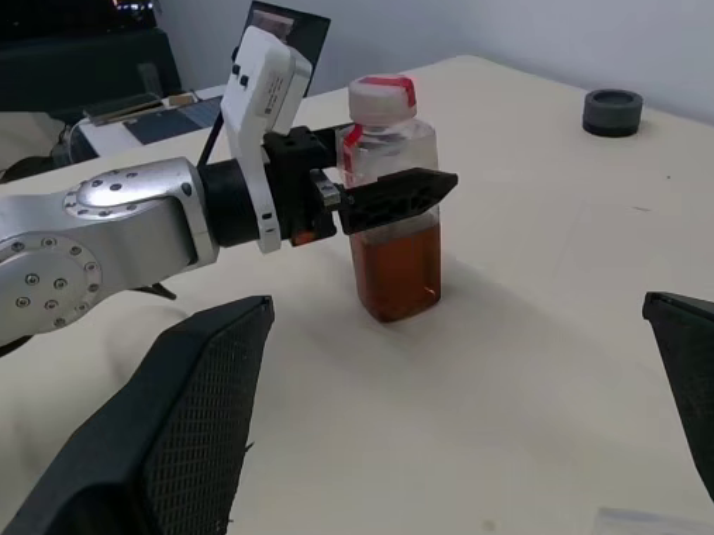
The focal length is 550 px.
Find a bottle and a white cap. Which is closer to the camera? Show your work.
Bottle: pixel (397, 256), depth ≈ 35.4 cm
White cap: pixel (380, 99), depth ≈ 30.2 cm
Depths: 30.2 < 35.4
Closer: white cap
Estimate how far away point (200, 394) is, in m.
0.069
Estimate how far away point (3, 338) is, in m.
0.258
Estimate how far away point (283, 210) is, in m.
0.312
